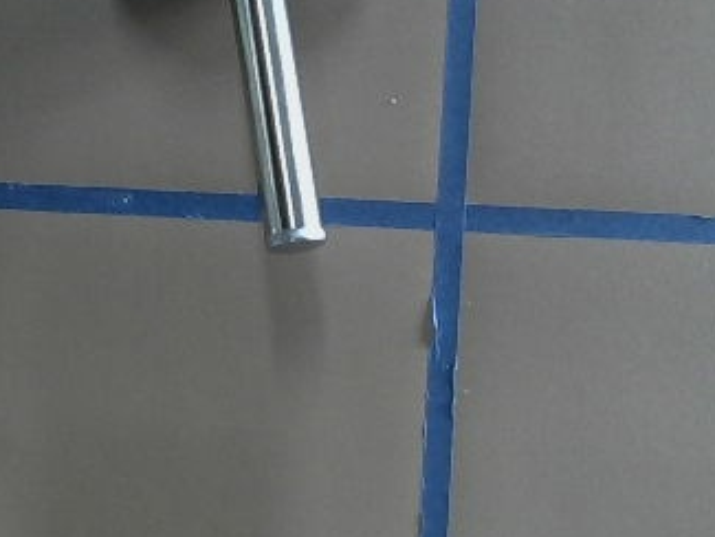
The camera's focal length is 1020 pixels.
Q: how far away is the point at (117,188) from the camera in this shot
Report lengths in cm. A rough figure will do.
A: Close to 37 centimeters.
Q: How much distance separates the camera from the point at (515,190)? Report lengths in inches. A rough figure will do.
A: Roughly 14 inches.
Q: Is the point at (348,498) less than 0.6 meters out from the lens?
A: yep
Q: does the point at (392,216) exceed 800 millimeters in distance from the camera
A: nope
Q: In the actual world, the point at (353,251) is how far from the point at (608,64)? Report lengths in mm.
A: 113 millimeters or so.
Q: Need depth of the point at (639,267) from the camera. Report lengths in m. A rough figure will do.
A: 0.37 meters from the camera.
